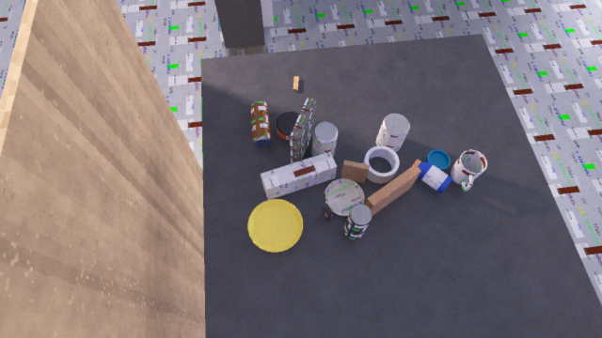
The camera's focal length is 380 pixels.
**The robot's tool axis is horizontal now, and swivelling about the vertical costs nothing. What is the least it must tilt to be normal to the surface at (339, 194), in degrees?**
90

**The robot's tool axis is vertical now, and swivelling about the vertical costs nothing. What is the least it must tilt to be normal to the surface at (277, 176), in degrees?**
0

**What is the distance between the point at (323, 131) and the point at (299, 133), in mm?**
82

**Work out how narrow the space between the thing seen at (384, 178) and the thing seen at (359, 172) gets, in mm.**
9

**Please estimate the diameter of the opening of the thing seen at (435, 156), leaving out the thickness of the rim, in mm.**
58

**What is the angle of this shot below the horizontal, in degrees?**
64

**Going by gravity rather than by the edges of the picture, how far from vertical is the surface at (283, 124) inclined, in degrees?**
88

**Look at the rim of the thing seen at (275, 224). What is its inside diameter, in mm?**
142

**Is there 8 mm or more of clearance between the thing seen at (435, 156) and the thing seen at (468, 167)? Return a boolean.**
true

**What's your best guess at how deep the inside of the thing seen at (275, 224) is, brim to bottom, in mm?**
17

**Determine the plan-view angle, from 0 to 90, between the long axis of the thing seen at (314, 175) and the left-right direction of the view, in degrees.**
20

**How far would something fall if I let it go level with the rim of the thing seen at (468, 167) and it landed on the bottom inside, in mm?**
85

